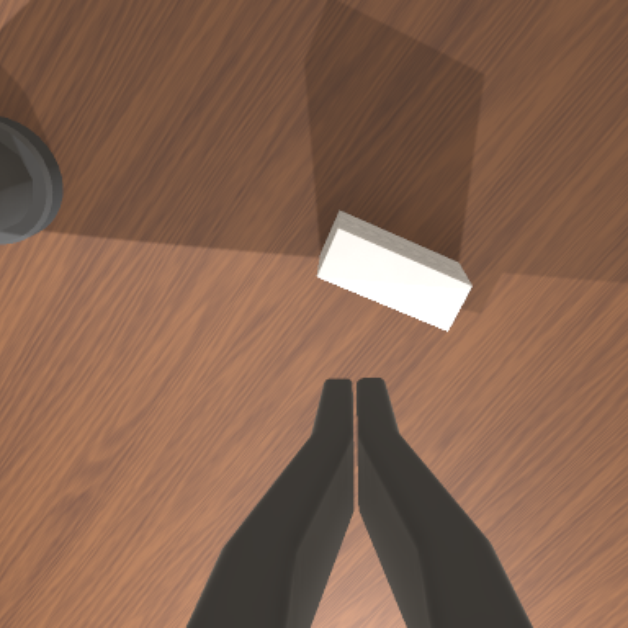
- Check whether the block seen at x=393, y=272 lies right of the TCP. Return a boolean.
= true
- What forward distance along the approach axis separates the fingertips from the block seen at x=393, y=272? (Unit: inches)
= 10.0
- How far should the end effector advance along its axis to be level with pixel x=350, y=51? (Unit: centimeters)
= 30.8
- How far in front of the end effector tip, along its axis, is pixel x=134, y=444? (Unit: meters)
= 0.319
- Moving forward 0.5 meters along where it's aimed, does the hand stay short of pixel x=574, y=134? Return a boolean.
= false
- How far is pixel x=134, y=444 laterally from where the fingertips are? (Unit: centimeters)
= left by 19.1
